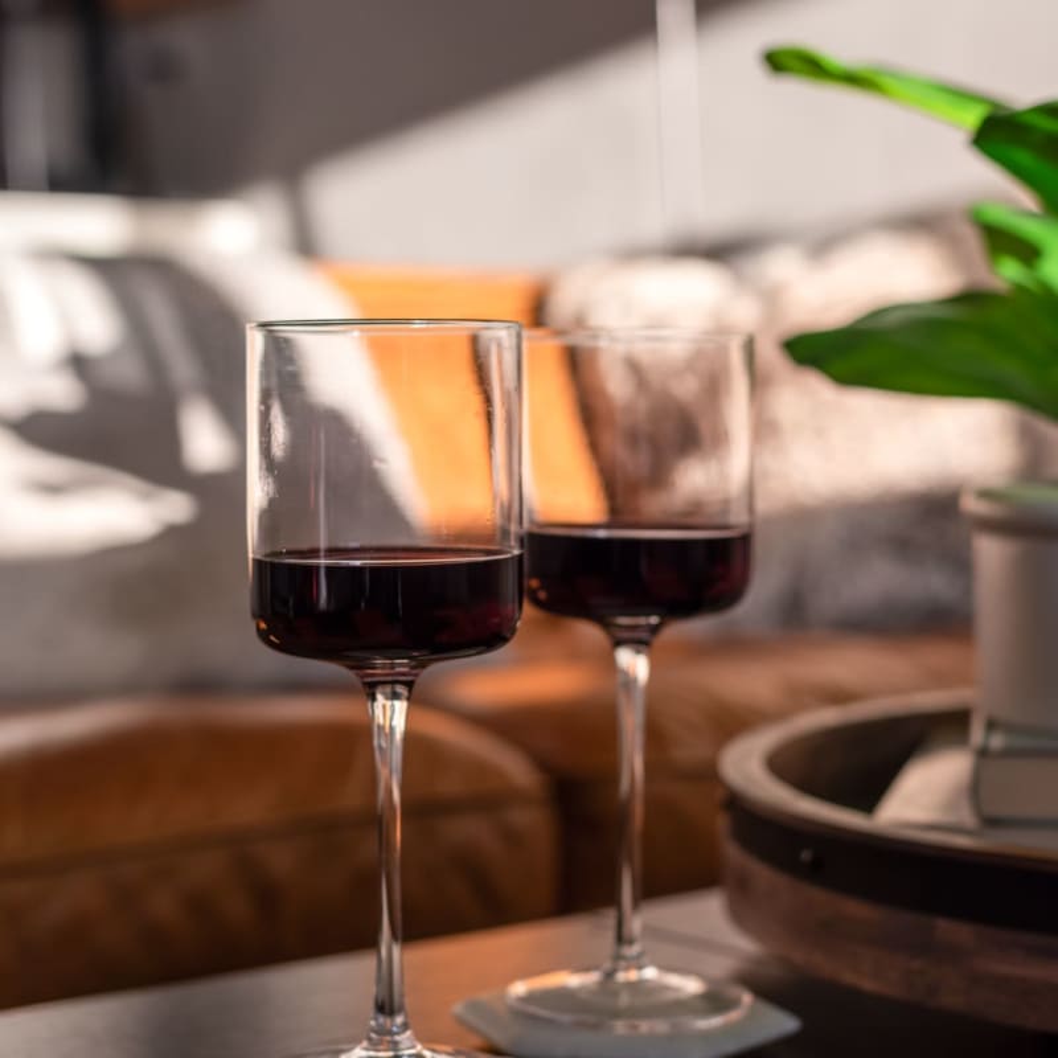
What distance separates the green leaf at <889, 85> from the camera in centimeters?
104
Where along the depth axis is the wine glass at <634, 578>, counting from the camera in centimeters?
95
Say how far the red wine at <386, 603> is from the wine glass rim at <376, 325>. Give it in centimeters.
8
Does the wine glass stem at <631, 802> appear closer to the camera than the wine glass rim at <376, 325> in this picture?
No
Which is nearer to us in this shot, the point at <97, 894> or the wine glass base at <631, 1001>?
wine glass base at <631, 1001>
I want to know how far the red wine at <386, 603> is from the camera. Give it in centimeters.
84
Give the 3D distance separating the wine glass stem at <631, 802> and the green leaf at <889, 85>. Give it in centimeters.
28
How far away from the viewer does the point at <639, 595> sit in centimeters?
95
